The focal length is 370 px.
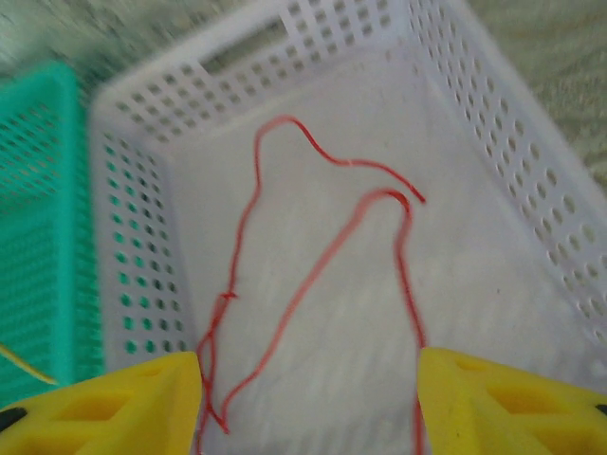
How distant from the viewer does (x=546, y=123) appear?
0.162 m

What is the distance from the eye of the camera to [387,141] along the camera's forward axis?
27.2cm

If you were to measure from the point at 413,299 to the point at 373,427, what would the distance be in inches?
3.22

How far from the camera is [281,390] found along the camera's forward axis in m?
0.246

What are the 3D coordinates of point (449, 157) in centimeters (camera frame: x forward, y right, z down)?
(25.3, 9.9, -4.8)

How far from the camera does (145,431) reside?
65mm

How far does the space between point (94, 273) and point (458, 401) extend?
21.1cm

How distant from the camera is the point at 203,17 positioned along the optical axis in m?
0.313

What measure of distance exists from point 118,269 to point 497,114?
241 millimetres

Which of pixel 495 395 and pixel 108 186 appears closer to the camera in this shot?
pixel 495 395

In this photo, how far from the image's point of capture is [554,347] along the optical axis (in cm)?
20.3

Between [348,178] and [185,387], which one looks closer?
[185,387]

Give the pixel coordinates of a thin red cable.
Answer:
(245, 219)

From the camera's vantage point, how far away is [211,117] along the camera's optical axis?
12.44 inches

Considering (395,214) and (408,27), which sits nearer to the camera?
(395,214)

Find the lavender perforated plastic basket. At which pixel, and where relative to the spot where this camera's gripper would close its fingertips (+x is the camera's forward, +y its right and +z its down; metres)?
(133, 247), offset (0.161, -0.119, -0.022)

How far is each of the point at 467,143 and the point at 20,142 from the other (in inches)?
14.10

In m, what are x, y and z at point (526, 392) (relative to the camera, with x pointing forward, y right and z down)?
(0.071, 0.043, 0.032)

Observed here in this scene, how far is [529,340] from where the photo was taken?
20.8 cm
